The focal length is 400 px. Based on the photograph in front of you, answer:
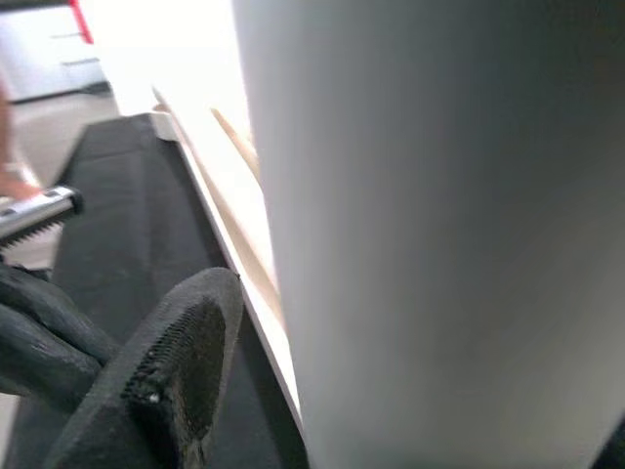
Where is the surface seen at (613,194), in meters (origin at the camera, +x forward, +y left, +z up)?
(0.048, -0.038, 0.004)

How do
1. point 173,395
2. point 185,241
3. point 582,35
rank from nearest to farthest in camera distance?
point 582,35 < point 173,395 < point 185,241

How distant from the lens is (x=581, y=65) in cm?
4.1

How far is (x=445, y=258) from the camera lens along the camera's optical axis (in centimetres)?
5.4

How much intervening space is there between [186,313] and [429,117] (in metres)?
0.056

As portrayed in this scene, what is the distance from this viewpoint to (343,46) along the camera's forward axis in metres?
0.045

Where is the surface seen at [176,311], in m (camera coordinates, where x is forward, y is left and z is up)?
(0.076, 0.026, -0.016)

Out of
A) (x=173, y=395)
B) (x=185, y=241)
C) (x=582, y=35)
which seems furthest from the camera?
(x=185, y=241)

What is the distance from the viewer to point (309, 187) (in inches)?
2.26

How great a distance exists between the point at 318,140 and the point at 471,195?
0.069 ft

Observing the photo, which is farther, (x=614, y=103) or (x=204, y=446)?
(x=204, y=446)

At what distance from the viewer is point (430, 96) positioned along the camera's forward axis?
44mm

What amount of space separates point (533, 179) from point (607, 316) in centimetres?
2.8

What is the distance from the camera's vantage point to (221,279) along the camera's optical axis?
0.091 m

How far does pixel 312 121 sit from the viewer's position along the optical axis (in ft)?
0.172

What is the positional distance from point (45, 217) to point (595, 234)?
0.200 m

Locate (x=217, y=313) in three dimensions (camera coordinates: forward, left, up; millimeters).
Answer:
(81, 19, -17)

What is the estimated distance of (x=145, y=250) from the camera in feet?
1.240

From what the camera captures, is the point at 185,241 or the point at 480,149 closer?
the point at 480,149

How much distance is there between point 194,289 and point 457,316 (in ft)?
0.177

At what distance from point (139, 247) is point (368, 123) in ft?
1.241

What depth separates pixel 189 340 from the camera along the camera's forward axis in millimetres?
71

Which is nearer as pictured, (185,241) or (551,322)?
(551,322)
